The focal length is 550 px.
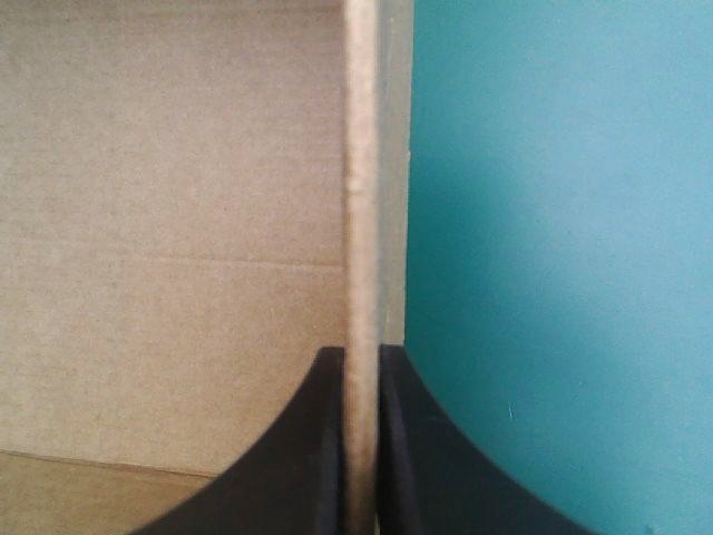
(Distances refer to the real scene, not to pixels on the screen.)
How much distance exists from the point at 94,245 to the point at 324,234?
77mm

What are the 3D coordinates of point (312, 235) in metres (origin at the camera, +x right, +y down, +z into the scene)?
(-0.013, -0.002, 0.172)

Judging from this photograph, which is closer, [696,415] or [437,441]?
[437,441]

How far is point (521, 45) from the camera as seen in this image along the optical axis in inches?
11.37

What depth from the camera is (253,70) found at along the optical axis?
16.7cm

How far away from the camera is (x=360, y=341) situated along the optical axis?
92mm

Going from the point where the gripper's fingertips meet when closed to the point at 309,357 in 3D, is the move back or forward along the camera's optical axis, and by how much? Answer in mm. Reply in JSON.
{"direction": "forward", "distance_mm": 57}

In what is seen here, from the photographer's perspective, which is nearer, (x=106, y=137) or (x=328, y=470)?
(x=328, y=470)

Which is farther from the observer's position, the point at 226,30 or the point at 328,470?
the point at 226,30

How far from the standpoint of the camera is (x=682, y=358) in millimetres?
251

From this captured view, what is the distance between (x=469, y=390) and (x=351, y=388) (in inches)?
7.96

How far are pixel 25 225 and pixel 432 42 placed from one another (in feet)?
0.725

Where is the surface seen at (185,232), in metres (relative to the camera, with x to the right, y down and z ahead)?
(-0.054, -0.003, 0.177)

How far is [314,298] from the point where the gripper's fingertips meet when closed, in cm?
5.6

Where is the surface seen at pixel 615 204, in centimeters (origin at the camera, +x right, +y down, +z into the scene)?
(12.5, -1.8, 26.7)

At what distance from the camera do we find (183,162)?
0.571 feet

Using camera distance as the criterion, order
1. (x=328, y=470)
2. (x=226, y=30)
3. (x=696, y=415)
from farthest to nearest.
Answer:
1. (x=696, y=415)
2. (x=226, y=30)
3. (x=328, y=470)

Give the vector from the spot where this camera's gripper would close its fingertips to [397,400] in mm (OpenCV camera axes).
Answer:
(6, -5, -29)

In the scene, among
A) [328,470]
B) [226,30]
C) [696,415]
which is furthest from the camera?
[696,415]

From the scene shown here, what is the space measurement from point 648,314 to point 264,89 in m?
0.203

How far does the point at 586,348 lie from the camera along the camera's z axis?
0.265m

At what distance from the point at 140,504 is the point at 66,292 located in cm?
7.3

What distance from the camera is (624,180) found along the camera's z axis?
10.49 inches

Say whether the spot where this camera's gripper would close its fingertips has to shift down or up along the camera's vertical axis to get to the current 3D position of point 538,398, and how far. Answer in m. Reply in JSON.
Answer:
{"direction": "down", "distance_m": 0.044}

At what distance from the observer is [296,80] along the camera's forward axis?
165 millimetres

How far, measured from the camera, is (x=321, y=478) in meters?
0.071

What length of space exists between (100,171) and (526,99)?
0.207m
